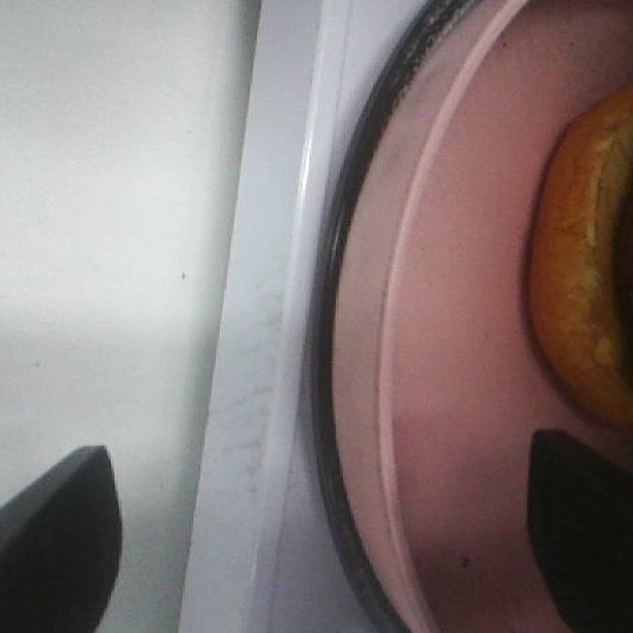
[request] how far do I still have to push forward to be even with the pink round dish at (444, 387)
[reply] 5.9 centimeters.
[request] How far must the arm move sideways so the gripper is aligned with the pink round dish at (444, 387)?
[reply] 3.5 centimeters right.
